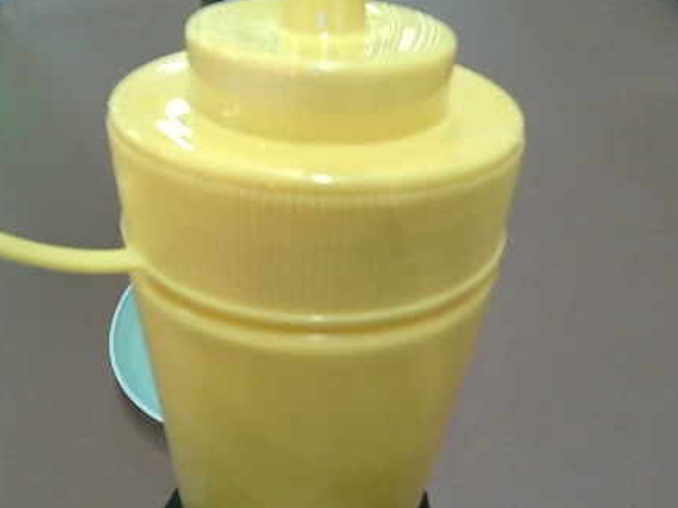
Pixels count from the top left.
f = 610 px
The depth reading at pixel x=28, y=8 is 94 cm.
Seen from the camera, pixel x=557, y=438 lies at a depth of 33 cm.
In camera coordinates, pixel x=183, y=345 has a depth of 8 cm.
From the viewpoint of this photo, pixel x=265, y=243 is 7 cm away.
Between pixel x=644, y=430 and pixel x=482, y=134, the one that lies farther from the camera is pixel x=644, y=430.
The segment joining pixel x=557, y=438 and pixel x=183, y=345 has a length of 29 cm.
